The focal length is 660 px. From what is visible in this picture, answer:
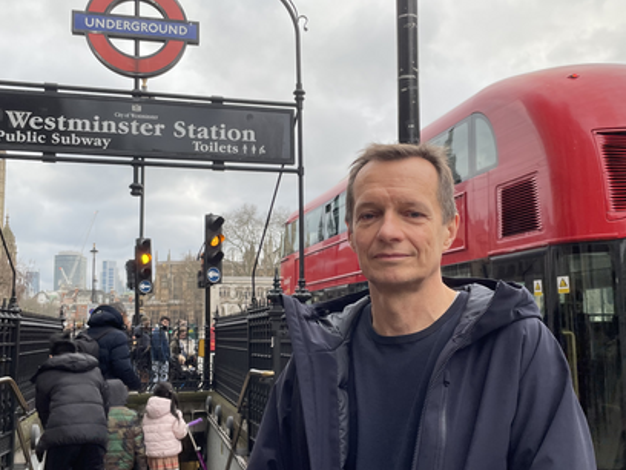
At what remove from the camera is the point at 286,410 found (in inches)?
68.1

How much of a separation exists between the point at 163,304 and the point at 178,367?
53.7 metres

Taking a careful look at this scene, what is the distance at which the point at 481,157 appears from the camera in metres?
7.51

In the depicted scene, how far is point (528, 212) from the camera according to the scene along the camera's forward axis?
6.44 meters

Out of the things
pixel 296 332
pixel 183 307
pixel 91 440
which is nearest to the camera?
pixel 296 332

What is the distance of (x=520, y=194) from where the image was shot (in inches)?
259

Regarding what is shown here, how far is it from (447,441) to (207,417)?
11680 mm

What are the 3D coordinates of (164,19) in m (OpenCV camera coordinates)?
(-1.50, -2.18, 6.76)

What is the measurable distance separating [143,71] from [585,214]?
446 centimetres

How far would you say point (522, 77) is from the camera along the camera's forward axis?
7090 mm

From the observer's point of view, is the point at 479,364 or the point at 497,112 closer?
the point at 479,364

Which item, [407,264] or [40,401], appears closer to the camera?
[407,264]

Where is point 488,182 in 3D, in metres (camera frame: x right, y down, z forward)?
(1.92, -0.58, 7.25)

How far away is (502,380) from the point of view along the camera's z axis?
4.77ft

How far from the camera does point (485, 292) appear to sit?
5.51 ft

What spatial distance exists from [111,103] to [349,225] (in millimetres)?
5041

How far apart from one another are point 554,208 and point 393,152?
481cm

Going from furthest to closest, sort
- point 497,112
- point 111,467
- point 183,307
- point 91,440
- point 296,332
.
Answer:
point 183,307
point 497,112
point 111,467
point 91,440
point 296,332

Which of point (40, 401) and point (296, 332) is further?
point (40, 401)

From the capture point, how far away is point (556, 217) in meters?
6.04

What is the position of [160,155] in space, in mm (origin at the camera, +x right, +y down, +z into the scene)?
(-1463, -755, 6352)

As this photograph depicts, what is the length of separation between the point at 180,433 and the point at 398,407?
5.47 m

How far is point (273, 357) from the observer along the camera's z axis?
6985mm
